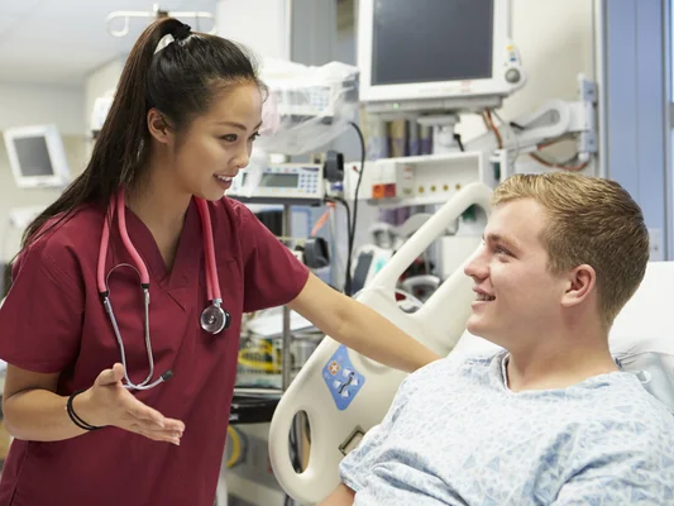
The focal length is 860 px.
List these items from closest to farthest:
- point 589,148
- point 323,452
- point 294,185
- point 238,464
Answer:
point 323,452 → point 294,185 → point 589,148 → point 238,464

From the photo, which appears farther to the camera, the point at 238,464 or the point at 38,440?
the point at 238,464

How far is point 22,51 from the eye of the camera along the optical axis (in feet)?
23.8

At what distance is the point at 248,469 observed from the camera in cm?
393

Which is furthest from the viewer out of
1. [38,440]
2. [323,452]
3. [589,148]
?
[589,148]

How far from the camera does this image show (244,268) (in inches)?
64.9

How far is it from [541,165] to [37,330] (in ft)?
7.51

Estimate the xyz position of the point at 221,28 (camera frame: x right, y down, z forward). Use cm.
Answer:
(-66, -128, 490)

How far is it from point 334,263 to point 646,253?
68.9 inches

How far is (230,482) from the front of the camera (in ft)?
13.1

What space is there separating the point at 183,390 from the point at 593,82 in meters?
2.16

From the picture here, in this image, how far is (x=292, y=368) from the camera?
2938mm

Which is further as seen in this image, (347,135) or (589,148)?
(347,135)

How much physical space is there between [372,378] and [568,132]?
5.29 feet

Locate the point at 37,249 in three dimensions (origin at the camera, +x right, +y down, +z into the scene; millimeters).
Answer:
(-472, -5, 1346)

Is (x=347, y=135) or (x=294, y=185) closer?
(x=294, y=185)

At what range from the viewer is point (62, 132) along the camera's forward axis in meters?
8.98

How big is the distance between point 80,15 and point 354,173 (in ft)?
12.6

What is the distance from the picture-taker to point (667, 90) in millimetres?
3182

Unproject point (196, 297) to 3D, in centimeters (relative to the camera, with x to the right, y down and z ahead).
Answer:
(-25, 8, 152)

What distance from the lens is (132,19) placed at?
641 centimetres

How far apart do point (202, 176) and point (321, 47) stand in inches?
117

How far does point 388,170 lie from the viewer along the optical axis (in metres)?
3.02
